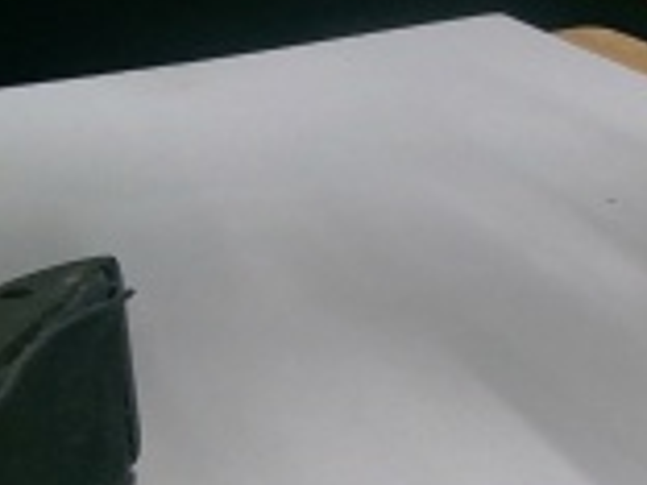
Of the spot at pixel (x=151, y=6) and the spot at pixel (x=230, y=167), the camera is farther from the spot at pixel (x=151, y=6).
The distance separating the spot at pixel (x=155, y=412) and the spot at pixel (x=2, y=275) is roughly 12cm.
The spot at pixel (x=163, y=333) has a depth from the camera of 34cm.
